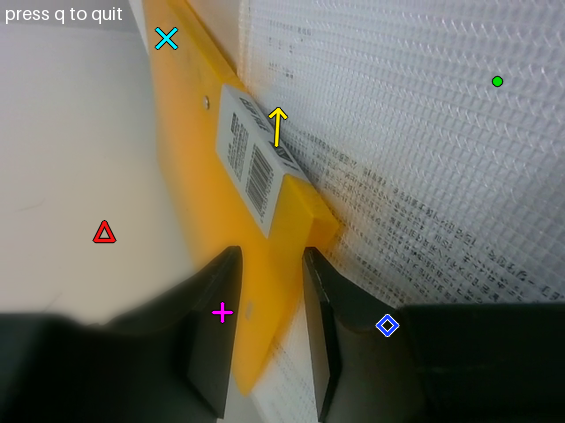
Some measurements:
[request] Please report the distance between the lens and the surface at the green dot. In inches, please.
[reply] Depth: 3.3 in.
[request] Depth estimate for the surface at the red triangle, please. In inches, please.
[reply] 15.2 in.
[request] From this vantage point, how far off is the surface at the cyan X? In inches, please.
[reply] 10.3 in from the camera.
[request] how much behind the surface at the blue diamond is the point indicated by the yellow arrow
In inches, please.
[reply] Looks like 5.2 in.
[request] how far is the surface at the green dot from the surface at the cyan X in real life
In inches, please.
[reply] I'd say 9.9 in.
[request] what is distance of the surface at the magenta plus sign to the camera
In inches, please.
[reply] 4.1 in, roughly.
